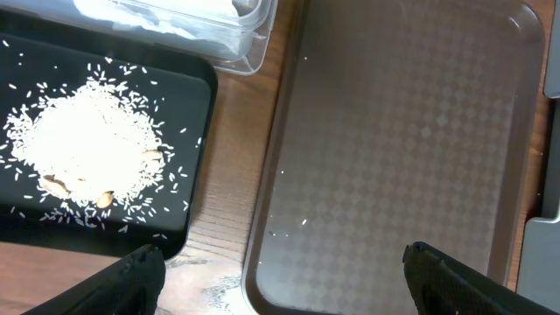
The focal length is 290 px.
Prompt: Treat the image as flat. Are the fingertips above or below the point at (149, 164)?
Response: The fingertips appear below the point at (149, 164) in the image.

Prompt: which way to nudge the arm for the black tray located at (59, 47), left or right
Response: For the black tray located at (59, 47), it's left.

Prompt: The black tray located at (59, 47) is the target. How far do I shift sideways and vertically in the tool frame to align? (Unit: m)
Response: The in-plane displacement from the gripper axis to the black tray located at (59, 47) amounts to 0.215 metres to the left and 0.048 metres up.

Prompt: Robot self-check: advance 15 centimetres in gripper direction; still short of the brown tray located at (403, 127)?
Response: yes

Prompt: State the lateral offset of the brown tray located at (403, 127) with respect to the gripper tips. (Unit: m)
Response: It's 0.139 metres to the right.

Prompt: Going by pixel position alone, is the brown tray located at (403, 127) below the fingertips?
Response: No.

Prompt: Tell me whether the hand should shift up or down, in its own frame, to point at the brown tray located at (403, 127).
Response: In the end effector's frame, pointing straight at the brown tray located at (403, 127) requires the gripper to move down.

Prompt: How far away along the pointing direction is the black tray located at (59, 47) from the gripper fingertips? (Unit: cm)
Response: The black tray located at (59, 47) is 21.9 centimetres ahead.

